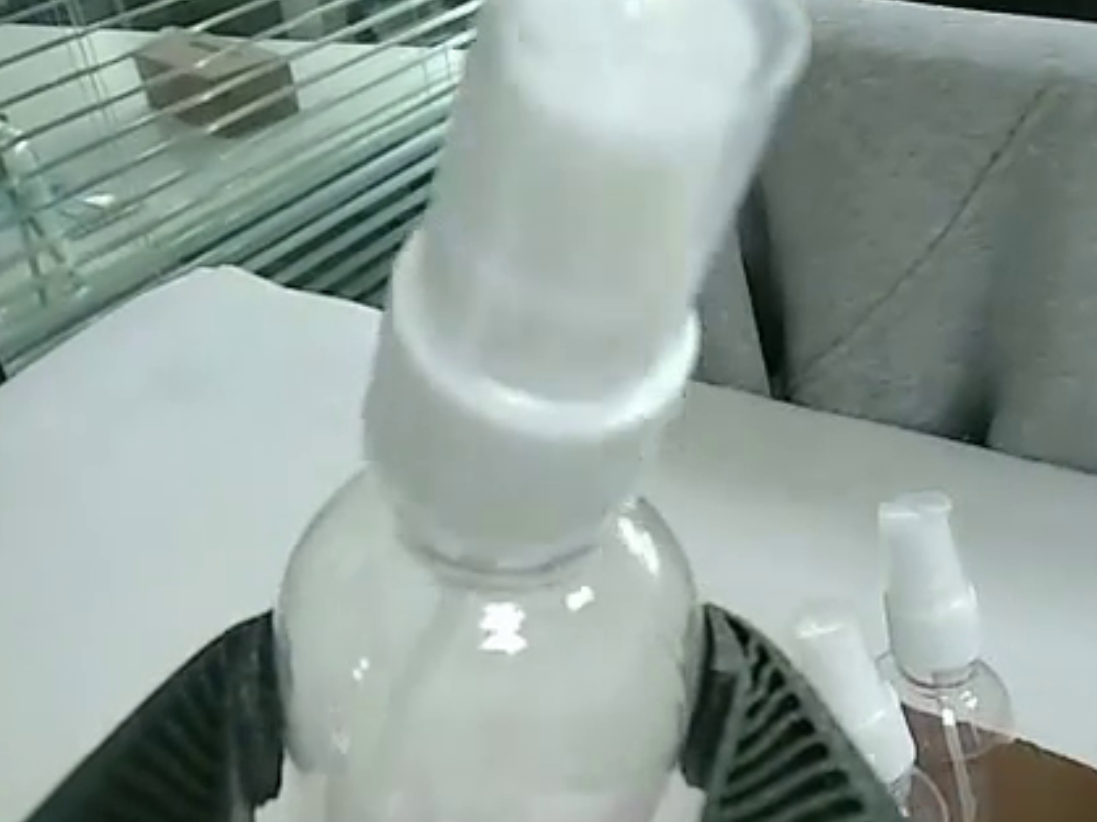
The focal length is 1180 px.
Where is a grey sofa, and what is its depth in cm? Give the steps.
Pixel: (1053, 229)
Edges: (1021, 454), (1064, 22)
Size in pixels = sqrt((1064 - 1021)^2 + (454 - 22)^2) = 434 px
Real size ≈ 17.4 cm
Distance = focal length * real size / size in pixels = 1180 * 17.4 / 434 = 47.3 cm
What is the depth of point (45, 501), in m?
0.62
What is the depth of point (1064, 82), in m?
0.41
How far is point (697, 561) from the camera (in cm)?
49.9
